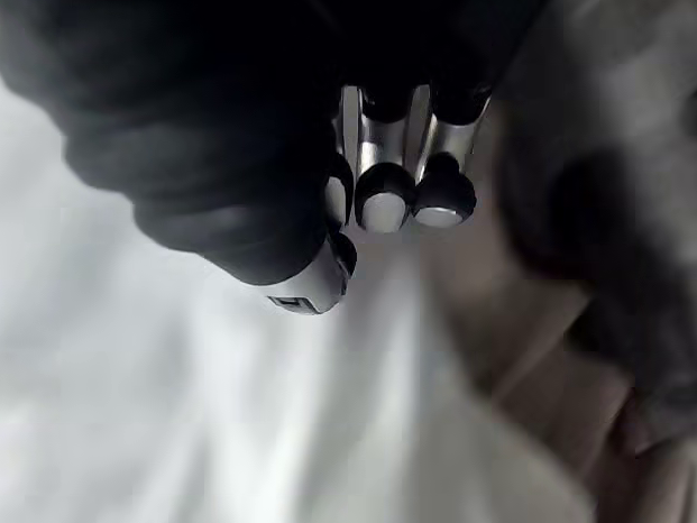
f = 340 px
How far is pixel (290, 226) from where the picture was taken (inches)? Answer: 2.3 inches
From this vantage point, how far off is pixel (296, 200) (inches)? Answer: 2.2 inches
camera-to-pixel (421, 155) minus camera-to-pixel (156, 52) (inches)? Answer: 3.5 inches
how far between pixel (3, 340) and pixel (290, 226)
I need it in inches. Answer: 5.0 inches
Is pixel (3, 340) nearer the camera than pixel (269, 269) is? (Y/N) Answer: N
